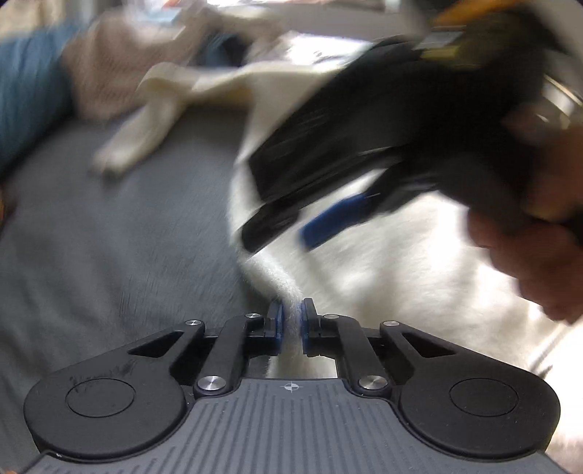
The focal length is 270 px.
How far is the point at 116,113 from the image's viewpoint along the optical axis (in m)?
0.318

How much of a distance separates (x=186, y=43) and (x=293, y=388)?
603 millimetres

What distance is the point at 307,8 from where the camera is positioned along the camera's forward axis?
3.738 ft

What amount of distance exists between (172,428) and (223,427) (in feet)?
0.038

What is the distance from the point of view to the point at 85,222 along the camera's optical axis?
0.604ft

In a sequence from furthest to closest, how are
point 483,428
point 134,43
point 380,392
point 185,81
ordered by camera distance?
point 134,43 → point 185,81 → point 380,392 → point 483,428

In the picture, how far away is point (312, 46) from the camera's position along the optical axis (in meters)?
0.562

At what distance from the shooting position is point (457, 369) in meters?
0.062

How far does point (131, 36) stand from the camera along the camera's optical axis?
1.172ft

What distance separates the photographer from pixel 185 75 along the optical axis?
1.022 feet

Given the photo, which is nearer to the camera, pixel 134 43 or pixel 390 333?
pixel 390 333

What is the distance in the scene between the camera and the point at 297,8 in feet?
3.732

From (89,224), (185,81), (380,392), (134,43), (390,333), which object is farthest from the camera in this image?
(134,43)

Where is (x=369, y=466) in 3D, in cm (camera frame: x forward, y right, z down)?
(3.7, 1.4, 4.3)

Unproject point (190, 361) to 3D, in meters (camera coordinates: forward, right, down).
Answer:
(0.080, -0.034, 0.040)

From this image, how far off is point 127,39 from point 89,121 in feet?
0.703

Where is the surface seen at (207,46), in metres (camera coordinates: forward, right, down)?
(0.439, -0.176, -0.400)

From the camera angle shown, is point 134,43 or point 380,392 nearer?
point 380,392

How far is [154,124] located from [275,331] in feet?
0.992

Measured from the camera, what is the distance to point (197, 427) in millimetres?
47

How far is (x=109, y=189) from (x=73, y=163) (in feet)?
0.357

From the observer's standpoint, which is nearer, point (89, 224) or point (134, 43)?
point (89, 224)

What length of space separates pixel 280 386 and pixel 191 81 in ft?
1.238
